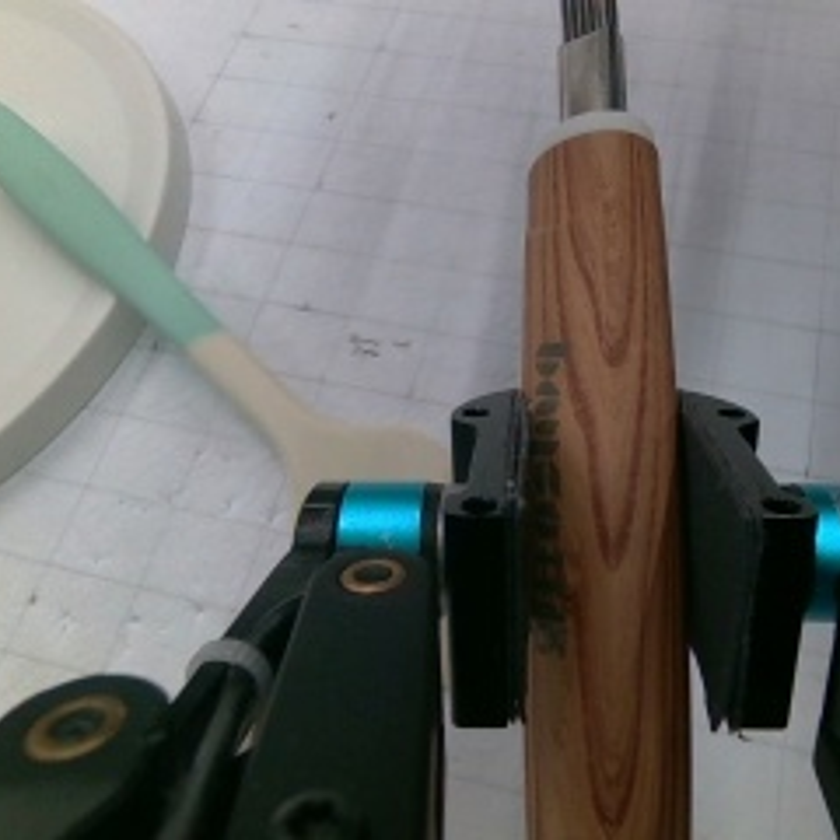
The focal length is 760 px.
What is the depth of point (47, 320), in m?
0.190
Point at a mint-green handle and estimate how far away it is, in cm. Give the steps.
Pixel: (15, 155)
Opposite edges: (61, 246), (108, 199)
Apparent size = sqrt((108 - 61)^2 + (246 - 199)^2) = 66 px
Physical size ≈ 1.7 cm
Distance from the camera = focal length * physical size / apparent size = 760 * 1.7 / 66 = 19.6 cm
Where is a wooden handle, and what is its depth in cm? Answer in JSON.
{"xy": [610, 705], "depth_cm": 7.2}
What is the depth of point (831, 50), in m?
0.232
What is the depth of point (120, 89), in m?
0.224
